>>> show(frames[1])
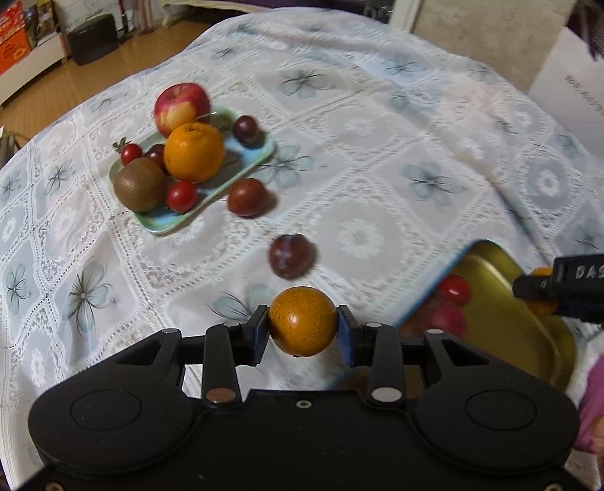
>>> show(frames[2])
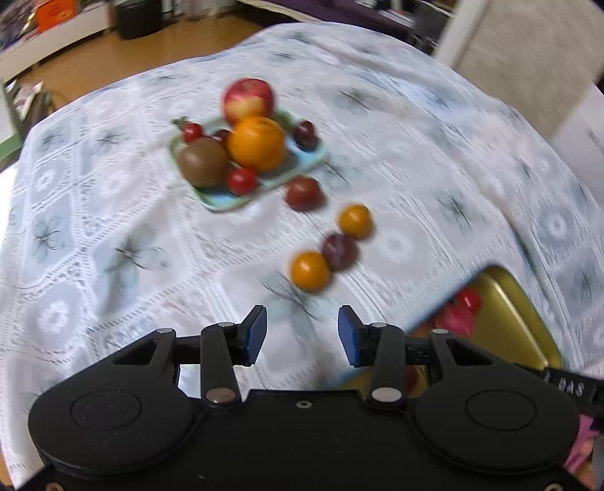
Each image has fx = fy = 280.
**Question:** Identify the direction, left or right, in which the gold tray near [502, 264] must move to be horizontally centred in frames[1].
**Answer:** left

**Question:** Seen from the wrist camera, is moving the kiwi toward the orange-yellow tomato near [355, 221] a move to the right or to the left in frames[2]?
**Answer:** right

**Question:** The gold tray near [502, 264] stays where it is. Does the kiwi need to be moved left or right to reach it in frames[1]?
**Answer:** right

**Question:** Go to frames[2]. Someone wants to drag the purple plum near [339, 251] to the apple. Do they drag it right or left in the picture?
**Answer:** left

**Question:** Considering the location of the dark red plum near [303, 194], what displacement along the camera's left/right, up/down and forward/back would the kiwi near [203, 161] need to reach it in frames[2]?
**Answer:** 109 millimetres right, 35 millimetres down, 19 millimetres forward

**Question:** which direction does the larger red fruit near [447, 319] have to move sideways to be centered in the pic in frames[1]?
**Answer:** left

